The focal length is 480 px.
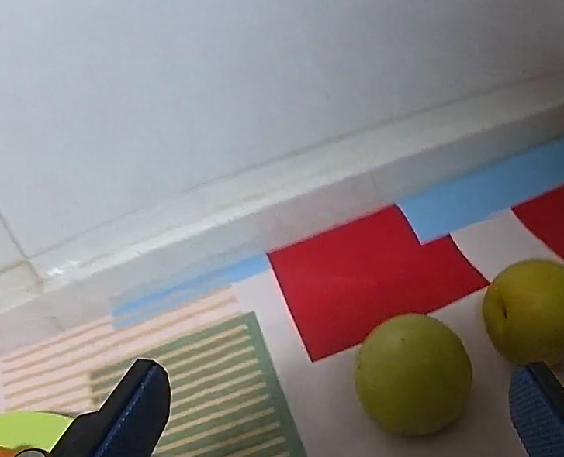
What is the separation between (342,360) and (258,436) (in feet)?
0.183

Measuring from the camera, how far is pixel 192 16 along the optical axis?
235mm

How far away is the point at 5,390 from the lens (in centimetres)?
25.5

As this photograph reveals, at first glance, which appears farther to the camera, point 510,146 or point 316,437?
point 510,146

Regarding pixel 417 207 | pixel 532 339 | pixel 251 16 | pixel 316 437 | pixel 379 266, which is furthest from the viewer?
pixel 417 207

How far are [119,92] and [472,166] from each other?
229 millimetres

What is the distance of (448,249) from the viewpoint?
266mm

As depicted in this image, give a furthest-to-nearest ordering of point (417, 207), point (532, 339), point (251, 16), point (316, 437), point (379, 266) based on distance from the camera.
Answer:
point (417, 207)
point (379, 266)
point (251, 16)
point (316, 437)
point (532, 339)

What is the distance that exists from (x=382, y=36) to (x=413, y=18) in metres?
0.023

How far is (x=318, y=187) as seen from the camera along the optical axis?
0.287 metres

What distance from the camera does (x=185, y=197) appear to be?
286mm

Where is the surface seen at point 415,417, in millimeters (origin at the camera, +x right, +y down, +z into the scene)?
(50, 73, 167)

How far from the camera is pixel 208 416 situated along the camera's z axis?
0.714ft

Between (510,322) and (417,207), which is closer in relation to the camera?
(510,322)

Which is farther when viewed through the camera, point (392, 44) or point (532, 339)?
point (392, 44)

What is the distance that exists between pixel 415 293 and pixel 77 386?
201 mm

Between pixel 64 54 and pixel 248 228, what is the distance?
0.148 m

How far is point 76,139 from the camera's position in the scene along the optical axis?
251 millimetres

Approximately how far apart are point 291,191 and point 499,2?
18.9 centimetres

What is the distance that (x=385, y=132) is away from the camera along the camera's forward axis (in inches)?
11.68

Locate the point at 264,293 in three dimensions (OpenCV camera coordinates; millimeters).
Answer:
(-10, 37, 271)

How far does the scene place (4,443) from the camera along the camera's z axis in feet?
0.685

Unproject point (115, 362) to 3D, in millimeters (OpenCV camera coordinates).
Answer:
(-98, 77, 259)
